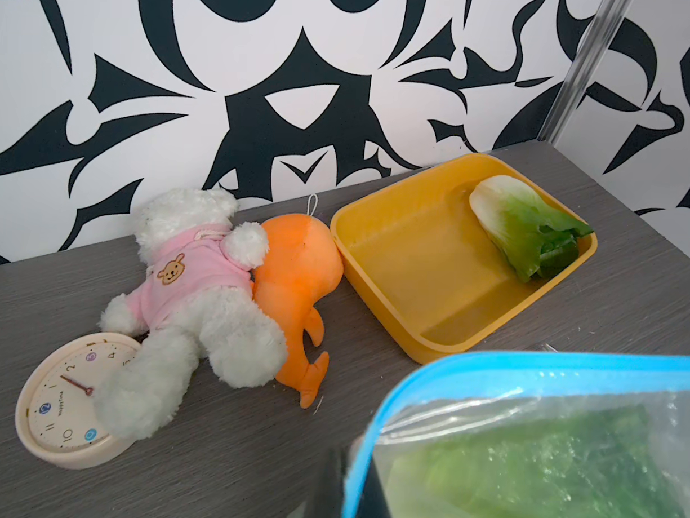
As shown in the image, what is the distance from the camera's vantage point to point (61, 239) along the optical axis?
513 mm

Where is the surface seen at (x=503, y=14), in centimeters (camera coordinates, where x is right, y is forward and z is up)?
(25.8, 61.6, 37.5)

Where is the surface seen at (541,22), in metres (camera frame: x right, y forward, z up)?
(0.342, 0.661, 0.389)

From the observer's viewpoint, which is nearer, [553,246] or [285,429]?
[285,429]

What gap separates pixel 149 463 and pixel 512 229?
0.52 meters

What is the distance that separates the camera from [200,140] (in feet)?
1.70

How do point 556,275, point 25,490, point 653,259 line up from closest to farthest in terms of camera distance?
point 25,490, point 556,275, point 653,259

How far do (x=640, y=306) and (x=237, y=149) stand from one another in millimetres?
631

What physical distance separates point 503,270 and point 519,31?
0.40 metres

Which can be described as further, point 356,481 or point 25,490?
point 25,490

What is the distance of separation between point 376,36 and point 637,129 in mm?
549

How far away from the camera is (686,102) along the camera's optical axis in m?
0.65

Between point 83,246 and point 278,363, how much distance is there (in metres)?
0.38

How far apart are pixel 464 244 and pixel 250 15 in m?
0.42

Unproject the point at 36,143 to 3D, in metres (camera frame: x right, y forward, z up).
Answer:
(-0.358, 0.428, 0.126)

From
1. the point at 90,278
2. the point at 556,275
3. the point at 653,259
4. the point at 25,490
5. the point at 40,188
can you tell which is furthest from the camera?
the point at 653,259

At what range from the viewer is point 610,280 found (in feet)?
1.95

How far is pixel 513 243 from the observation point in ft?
1.77

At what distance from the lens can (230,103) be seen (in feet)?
1.66

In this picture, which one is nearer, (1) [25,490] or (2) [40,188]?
(1) [25,490]

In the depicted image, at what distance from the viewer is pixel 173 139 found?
0.50 metres

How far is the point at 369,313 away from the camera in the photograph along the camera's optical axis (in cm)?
51.5

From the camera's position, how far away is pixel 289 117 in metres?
0.56
